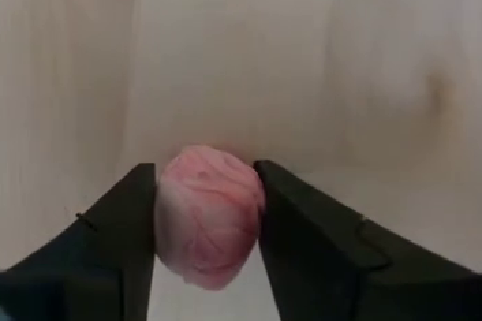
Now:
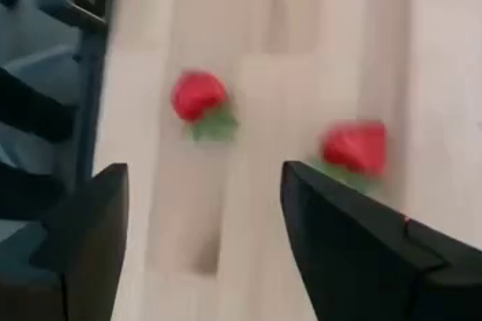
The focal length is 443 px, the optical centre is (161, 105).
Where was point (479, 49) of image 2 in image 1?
out of view
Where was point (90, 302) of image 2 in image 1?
on the gripper
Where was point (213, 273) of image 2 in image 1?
out of view
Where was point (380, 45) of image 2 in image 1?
out of view
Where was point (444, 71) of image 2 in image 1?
out of view
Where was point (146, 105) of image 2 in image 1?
out of view
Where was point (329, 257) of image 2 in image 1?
on the gripper
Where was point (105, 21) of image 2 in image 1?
out of view
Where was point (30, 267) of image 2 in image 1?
on the gripper
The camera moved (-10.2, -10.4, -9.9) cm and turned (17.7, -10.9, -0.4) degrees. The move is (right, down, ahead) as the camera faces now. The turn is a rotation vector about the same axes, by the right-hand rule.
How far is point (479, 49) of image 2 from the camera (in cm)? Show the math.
In image 1: out of view, so can't triangulate
Depth ~ 21.8 cm
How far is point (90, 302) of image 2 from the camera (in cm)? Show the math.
In image 1: it moves with the camera, so can't triangulate
Depth ~ 7.2 cm
